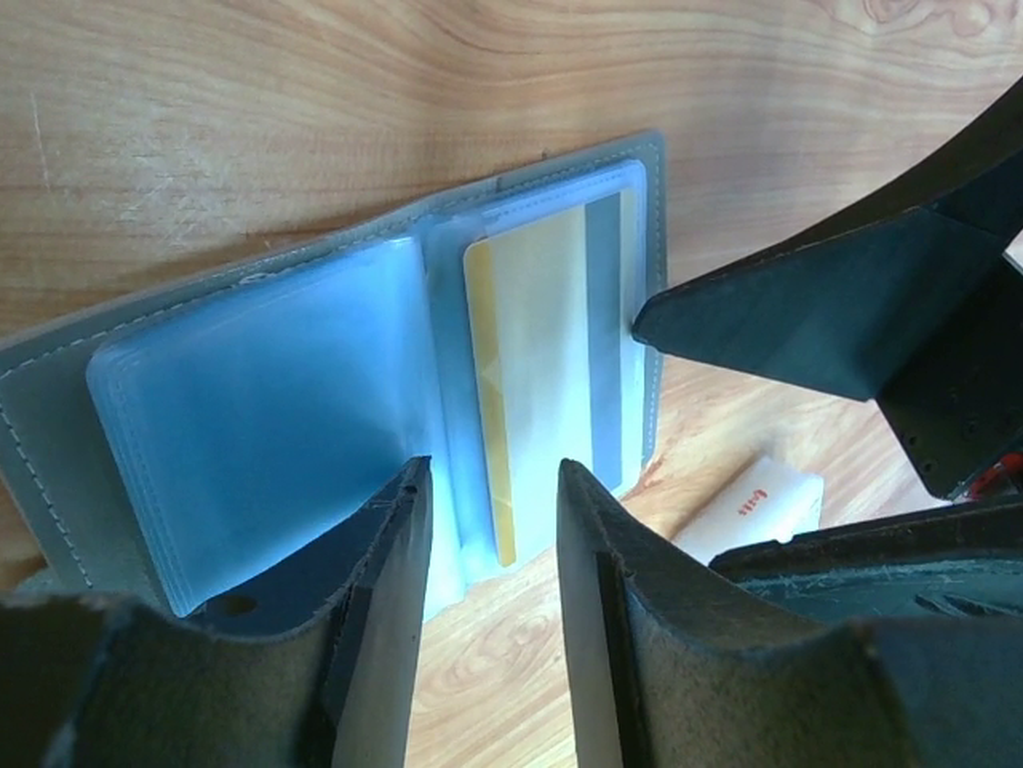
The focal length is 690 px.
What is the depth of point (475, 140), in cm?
14.2
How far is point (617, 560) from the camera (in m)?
0.089
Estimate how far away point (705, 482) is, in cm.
27.0
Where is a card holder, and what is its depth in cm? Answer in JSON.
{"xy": [205, 412], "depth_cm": 11.0}
